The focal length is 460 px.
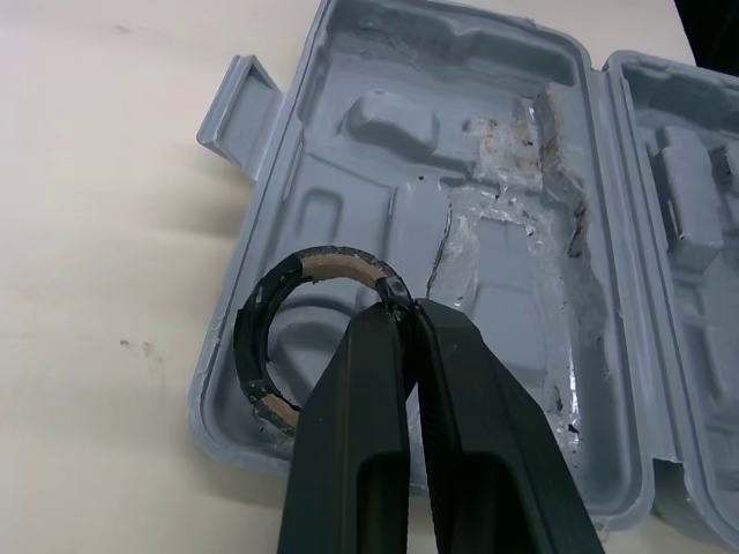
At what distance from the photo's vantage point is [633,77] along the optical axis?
0.651ft

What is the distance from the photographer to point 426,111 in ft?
0.539

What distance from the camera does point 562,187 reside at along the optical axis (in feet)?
0.532

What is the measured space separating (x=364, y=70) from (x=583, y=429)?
6.16 inches

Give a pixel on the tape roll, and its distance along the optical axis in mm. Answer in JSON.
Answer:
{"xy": [262, 341], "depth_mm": 104}

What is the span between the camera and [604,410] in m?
0.126

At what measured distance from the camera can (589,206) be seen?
15.5cm

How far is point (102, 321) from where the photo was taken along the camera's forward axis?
0.134 m

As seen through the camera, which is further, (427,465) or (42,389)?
(42,389)

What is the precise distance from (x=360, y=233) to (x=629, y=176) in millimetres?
99

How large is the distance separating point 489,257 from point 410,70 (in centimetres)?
9.5

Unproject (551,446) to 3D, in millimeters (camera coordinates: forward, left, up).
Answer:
(62, -25, -23)

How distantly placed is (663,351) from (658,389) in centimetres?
1.2

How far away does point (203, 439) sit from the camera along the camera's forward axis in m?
0.101

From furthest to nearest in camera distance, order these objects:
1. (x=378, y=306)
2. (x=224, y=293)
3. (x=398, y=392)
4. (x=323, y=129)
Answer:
(x=323, y=129)
(x=224, y=293)
(x=378, y=306)
(x=398, y=392)

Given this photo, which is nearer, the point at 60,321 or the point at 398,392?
the point at 398,392

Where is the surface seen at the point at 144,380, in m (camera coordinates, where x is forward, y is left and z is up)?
(0.127, 0.062, -0.028)

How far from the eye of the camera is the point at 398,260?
0.139 metres
